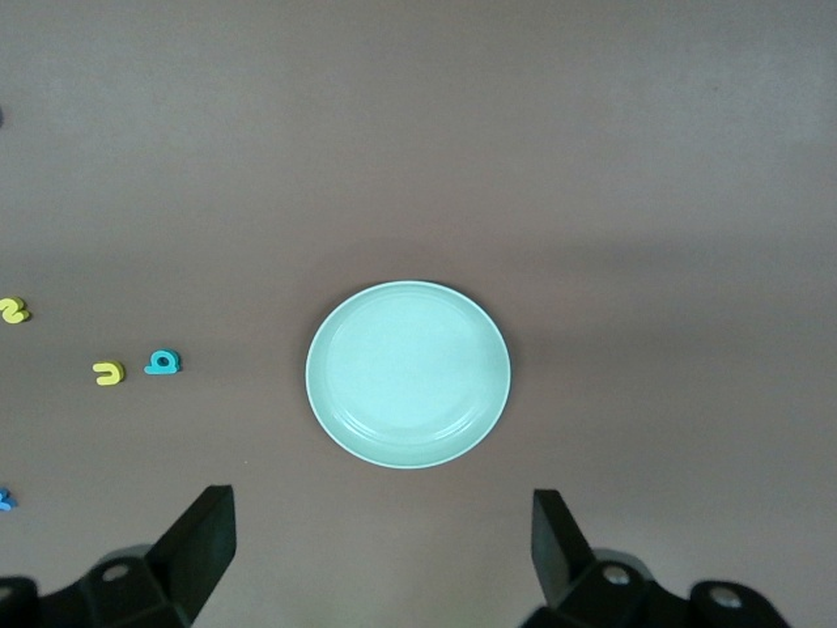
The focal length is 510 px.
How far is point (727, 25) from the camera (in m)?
0.43
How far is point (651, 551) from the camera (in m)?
0.58
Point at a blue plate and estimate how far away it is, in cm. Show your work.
Position in the image: (408, 369)
Opposite edges: (306, 374), (509, 374)
Size in pixels = 509 - 306 = 203 px
Physical size: about 19.7 cm
Distance from the camera = focal length * physical size / size in pixels = 510 * 19.7 / 203 = 49.5 cm
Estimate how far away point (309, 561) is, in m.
0.58
